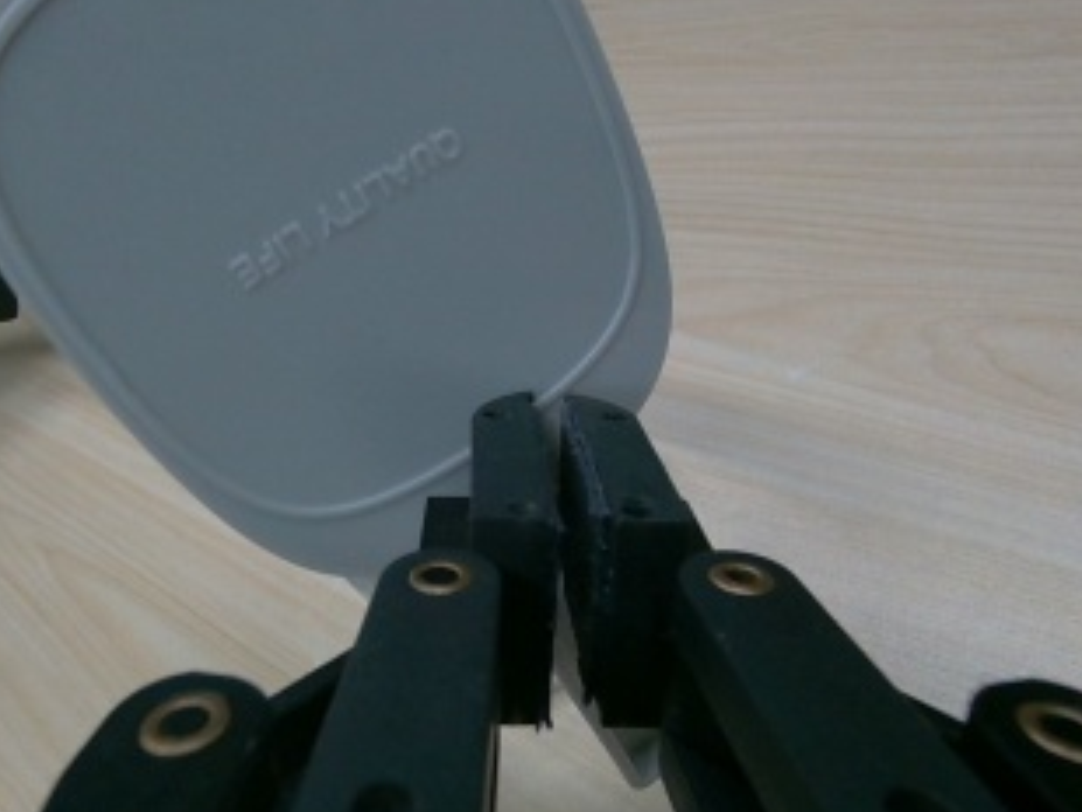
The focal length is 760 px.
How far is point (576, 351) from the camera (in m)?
0.112
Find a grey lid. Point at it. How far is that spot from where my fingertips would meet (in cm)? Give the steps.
Where the fingertips would meet: pixel (542, 453), depth ≈ 11.2 cm
Grey lid: pixel (320, 253), depth ≈ 9.4 cm
Ahead = object depth − fingertip depth = 9.4 − 11.2 = -1.8 cm
Right of the fingertips ≈ -2.9 cm
Down from the fingertips ≈ -2.6 cm
Straight-line distance = √(ahead² + right² + down²) = √((-1.8)² + (-2.9)² + (-2.6)²) = 4.3 cm
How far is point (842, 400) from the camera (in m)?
0.223
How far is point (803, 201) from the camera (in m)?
0.284
